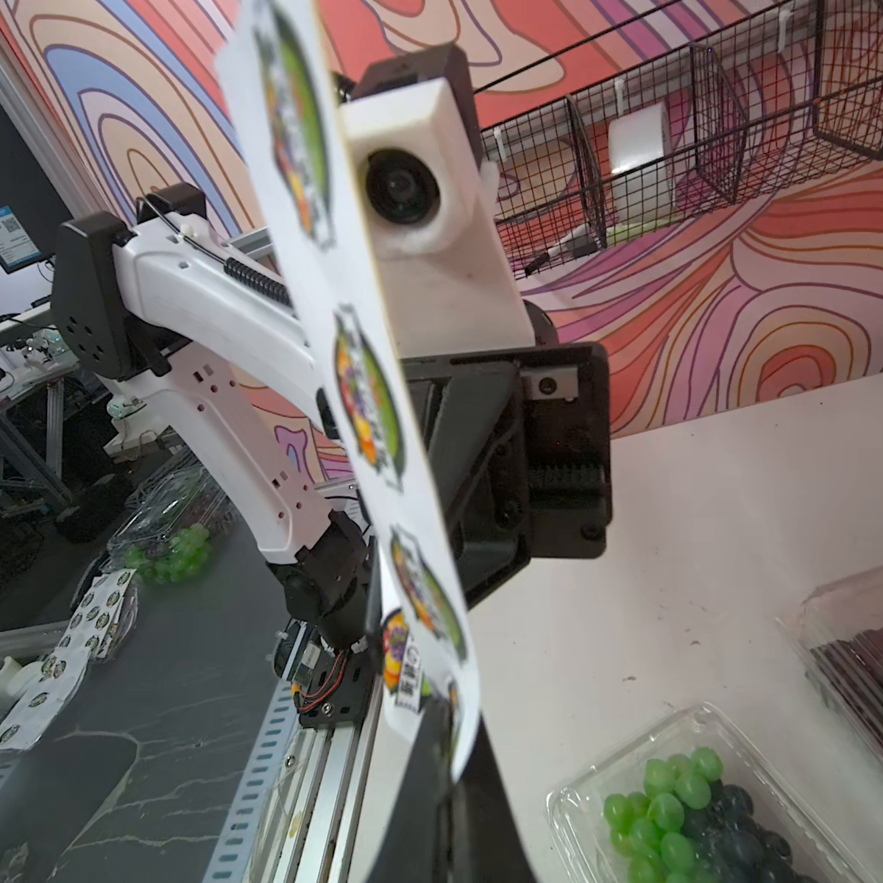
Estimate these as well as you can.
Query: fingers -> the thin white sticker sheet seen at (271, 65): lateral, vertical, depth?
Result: 0.024 m to the left / 0.100 m up / 0.014 m forward
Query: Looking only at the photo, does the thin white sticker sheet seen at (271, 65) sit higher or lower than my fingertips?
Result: higher
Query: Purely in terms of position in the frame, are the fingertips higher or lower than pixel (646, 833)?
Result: higher
